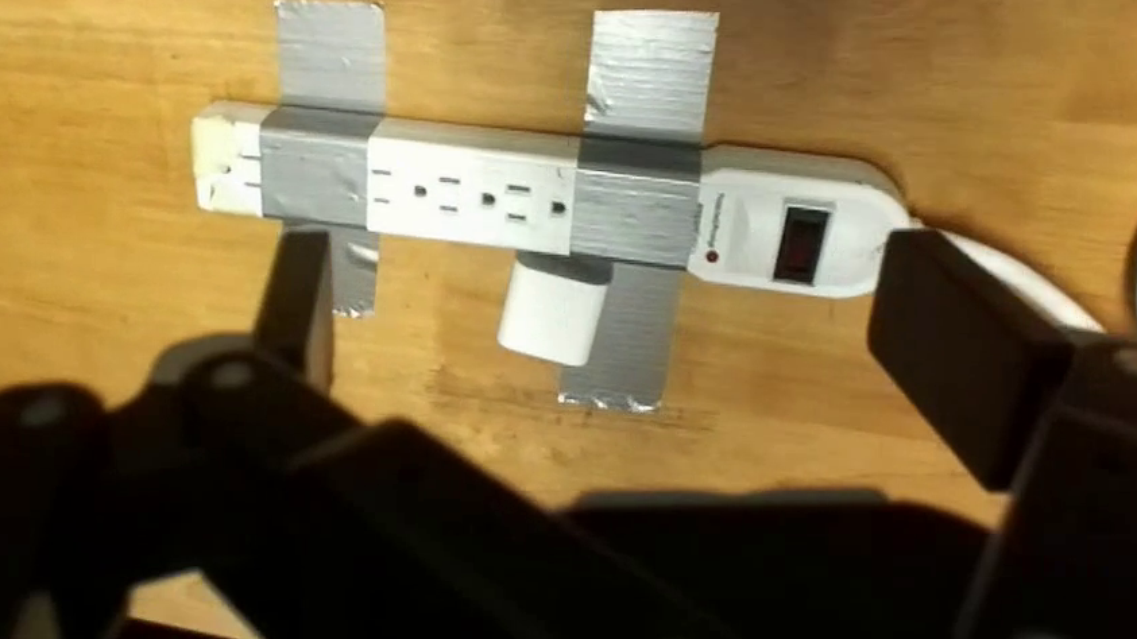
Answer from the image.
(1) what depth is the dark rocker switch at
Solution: 37.4 centimetres
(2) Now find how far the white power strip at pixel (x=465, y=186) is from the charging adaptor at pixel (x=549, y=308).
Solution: 6.5 centimetres
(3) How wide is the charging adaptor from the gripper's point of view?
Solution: 4.0 centimetres
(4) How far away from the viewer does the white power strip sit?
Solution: 40.1 centimetres
